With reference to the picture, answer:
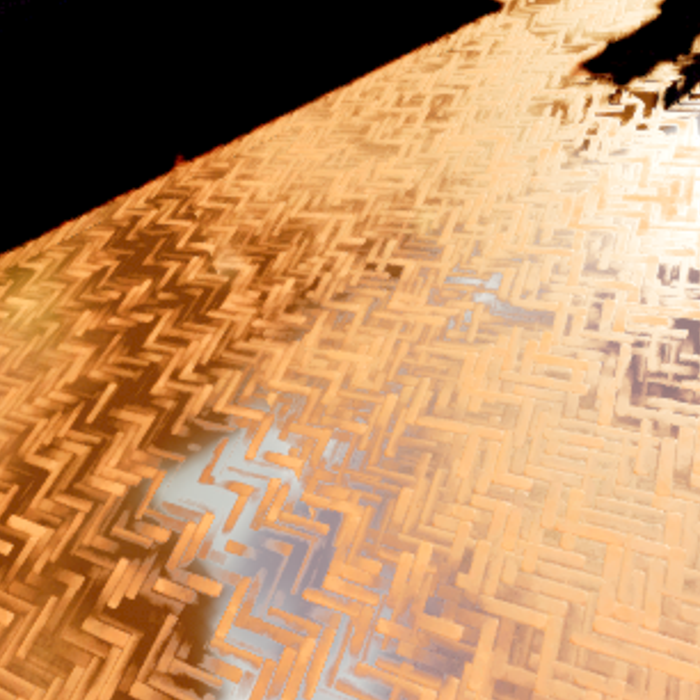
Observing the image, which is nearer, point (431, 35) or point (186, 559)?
point (186, 559)

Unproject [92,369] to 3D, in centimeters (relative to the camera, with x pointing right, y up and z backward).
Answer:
(-209, -12, -599)

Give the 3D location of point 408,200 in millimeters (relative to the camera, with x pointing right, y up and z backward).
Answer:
(490, 1303, -6122)

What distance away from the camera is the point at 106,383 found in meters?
5.84

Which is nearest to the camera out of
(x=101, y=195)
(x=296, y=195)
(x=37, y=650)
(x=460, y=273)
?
(x=37, y=650)

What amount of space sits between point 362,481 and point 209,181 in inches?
151

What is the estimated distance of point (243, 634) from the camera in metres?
4.32

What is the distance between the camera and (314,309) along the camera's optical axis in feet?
18.6

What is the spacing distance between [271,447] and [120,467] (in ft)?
3.72

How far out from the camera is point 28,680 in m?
4.54

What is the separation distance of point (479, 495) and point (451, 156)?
3183 mm

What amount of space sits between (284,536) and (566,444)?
1.75 m

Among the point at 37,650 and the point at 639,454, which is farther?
the point at 37,650

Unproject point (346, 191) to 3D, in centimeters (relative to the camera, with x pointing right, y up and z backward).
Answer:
(-4, 146, -644)

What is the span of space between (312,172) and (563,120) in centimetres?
232

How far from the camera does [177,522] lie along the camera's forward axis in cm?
488

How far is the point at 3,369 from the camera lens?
6.32 m

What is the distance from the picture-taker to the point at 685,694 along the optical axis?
11.6 feet

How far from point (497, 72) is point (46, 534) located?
5553 mm

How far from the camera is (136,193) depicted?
7.45m

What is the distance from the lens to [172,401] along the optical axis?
5.52 metres

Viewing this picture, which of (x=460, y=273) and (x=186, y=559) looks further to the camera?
(x=460, y=273)

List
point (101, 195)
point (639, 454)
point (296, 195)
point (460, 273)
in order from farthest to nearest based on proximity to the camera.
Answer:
point (101, 195), point (296, 195), point (460, 273), point (639, 454)
